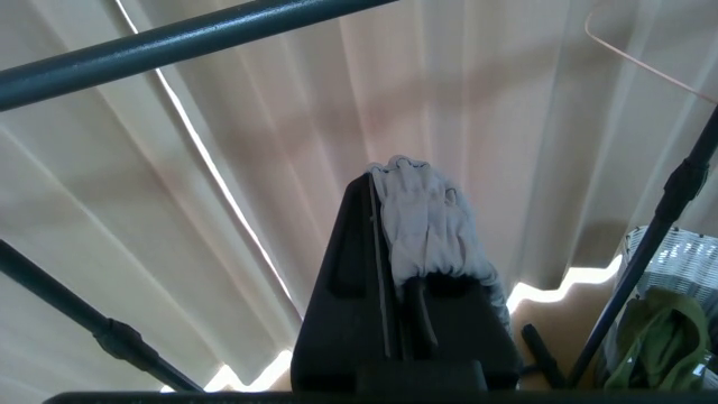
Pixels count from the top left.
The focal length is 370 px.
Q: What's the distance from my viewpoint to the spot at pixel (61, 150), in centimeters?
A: 52.4 cm
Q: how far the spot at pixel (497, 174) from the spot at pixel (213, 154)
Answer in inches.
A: 21.6 in
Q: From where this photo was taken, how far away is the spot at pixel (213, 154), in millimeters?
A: 569 mm
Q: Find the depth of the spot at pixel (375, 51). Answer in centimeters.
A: 53.8 cm
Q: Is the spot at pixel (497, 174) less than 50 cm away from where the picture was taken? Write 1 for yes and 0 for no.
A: 0
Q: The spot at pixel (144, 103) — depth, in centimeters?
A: 51.7 cm
